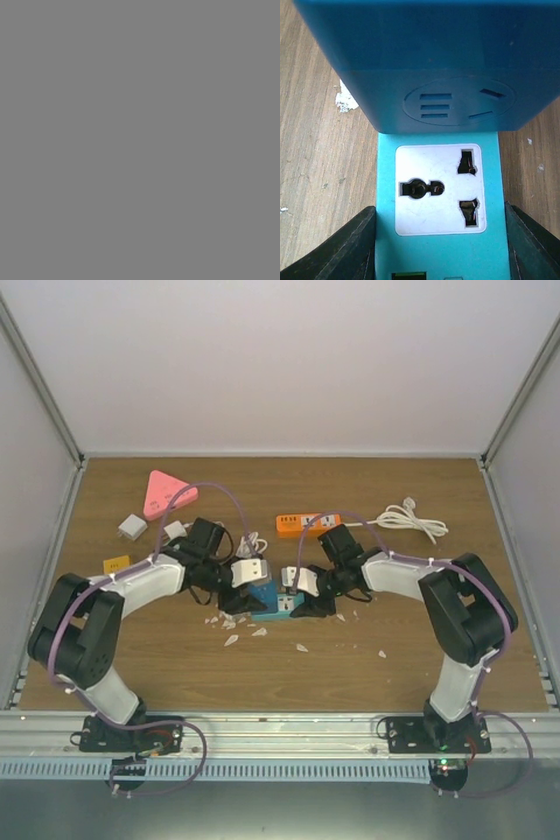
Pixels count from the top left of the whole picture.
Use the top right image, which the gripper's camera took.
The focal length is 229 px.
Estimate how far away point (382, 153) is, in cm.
8.8
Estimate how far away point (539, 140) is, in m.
0.127
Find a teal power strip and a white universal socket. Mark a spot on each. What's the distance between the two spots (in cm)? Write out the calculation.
Teal power strip: pixel (446, 252), depth ≈ 8.1 cm
White universal socket: pixel (439, 187), depth ≈ 8.6 cm
Offset in the image plane ≈ 2.2 cm
Depth offset = 8.6 - 8.1 = 0.5 cm
Total distance = √(offset in the image plane² + depth offset²) = √(2.2² + 0.5²) = 2.3 cm
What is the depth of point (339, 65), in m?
0.045
